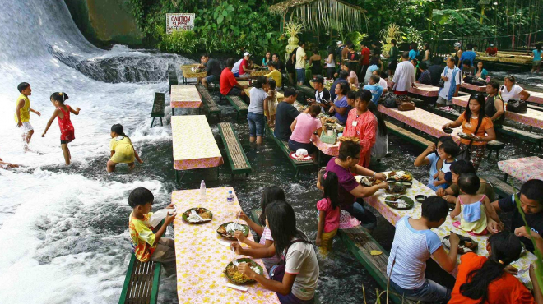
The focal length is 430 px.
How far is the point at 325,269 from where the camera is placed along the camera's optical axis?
5782mm

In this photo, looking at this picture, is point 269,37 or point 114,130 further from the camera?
point 269,37

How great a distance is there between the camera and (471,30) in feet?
88.3

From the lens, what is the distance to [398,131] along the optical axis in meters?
10.2

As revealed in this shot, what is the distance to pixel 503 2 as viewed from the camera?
2938 centimetres

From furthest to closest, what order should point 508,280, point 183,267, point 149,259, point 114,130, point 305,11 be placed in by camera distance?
1. point 305,11
2. point 114,130
3. point 149,259
4. point 183,267
5. point 508,280

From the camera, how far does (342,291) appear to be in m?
5.39

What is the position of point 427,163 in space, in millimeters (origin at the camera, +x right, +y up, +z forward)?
(2406, -173, 6671)

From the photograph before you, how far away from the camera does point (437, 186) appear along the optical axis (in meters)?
6.25

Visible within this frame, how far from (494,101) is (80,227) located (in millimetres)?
8698

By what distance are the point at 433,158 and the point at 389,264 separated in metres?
2.60

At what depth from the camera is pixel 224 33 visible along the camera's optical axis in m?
21.2

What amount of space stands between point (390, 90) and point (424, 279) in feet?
35.8

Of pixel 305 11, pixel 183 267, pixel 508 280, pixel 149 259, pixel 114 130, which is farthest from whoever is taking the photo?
pixel 305 11

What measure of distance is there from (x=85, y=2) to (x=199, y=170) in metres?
17.5

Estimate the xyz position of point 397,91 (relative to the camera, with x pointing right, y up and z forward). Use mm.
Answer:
(3848, 1841, 13207)

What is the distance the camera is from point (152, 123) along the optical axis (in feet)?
39.9

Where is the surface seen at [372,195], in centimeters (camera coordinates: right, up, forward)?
(135, -58, 577)

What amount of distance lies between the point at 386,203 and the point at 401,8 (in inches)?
796

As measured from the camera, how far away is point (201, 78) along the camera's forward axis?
15.9 metres

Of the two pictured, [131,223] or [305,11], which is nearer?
[131,223]

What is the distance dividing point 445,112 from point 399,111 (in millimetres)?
2430

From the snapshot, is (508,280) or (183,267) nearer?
(508,280)
